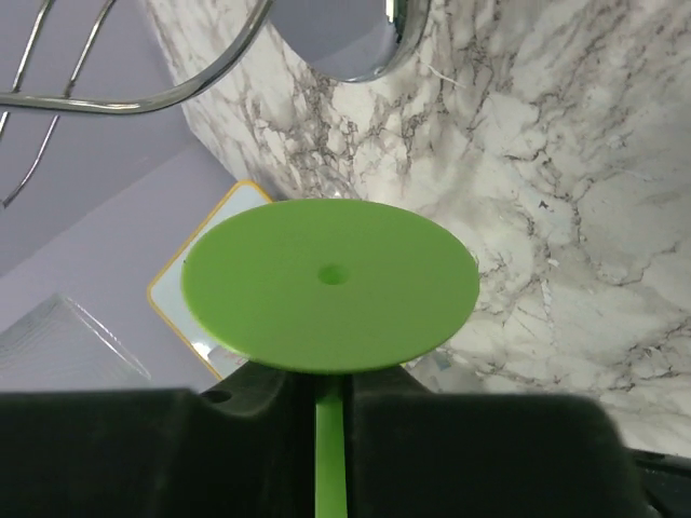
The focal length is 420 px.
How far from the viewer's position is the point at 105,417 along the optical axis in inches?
1.27

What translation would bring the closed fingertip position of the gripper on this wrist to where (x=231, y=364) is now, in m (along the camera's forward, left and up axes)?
(0.532, 0.183, -0.145)

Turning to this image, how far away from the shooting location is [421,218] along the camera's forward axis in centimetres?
12.8

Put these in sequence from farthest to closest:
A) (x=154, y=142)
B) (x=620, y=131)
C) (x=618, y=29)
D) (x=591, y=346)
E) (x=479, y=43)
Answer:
(x=154, y=142), (x=591, y=346), (x=479, y=43), (x=620, y=131), (x=618, y=29)

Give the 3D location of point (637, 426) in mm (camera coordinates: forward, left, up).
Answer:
(325, -224, -128)

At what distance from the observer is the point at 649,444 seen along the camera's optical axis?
0.328 m

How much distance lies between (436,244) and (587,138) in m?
0.129

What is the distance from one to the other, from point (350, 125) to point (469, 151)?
0.120 m

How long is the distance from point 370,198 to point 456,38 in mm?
204

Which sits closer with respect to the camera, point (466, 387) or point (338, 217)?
point (338, 217)

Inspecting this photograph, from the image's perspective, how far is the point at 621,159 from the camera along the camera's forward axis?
19.0cm

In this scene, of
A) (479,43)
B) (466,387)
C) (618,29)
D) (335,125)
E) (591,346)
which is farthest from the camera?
(466,387)

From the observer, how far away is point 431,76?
244mm

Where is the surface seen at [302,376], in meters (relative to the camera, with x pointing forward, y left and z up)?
(0.086, 0.009, -0.023)

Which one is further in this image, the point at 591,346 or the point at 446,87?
the point at 591,346

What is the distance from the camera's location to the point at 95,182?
28.70 inches

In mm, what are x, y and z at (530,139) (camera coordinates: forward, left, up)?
(221, -95, 64)

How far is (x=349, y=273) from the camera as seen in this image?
10.7 cm

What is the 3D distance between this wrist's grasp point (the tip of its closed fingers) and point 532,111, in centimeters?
14.8

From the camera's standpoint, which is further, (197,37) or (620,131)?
(197,37)

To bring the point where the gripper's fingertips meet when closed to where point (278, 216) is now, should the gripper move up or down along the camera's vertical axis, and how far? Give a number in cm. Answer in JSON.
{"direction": "up", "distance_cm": 3.3}

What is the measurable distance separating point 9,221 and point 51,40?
30.9 centimetres

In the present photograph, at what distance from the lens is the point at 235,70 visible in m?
0.450

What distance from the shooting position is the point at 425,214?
351 mm

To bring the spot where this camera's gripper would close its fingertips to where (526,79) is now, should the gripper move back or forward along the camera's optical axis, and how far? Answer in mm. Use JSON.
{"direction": "forward", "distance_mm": 50}

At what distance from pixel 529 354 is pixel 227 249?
338mm

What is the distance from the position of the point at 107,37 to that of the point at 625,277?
63.8 centimetres
